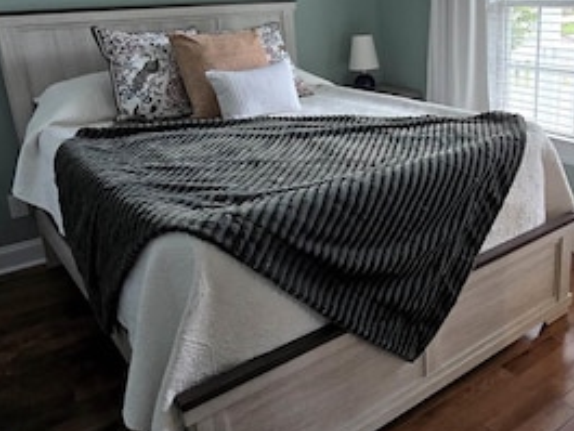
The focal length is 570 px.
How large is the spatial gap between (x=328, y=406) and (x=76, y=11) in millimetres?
2265

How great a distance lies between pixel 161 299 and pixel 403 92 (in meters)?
2.53

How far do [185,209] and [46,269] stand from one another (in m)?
1.94

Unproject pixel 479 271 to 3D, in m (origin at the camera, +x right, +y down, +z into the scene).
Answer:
(0.64, 0.18, 1.80)

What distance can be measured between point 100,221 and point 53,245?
136 cm

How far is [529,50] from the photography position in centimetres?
277

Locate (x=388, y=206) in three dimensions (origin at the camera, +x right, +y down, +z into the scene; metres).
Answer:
(0.29, -0.03, 1.53)

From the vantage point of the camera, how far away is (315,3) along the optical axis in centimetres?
348

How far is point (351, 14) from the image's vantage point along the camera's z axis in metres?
3.61

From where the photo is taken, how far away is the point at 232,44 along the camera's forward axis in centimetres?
268

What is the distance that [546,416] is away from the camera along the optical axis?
1.75 meters

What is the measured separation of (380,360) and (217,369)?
0.50 m

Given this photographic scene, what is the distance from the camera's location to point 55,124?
2.55 meters

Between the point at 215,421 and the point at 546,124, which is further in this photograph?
the point at 546,124

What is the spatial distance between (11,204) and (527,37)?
2.75 m

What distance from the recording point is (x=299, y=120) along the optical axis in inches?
90.8

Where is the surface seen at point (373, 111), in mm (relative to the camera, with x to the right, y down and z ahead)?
(404, -470, 2469)

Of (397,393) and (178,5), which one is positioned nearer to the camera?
(397,393)

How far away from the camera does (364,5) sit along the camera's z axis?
3627 millimetres

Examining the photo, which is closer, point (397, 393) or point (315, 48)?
point (397, 393)

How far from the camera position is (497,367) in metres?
1.99

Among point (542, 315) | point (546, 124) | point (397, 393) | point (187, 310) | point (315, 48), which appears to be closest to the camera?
point (187, 310)

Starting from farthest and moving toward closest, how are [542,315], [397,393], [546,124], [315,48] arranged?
[315,48]
[546,124]
[542,315]
[397,393]
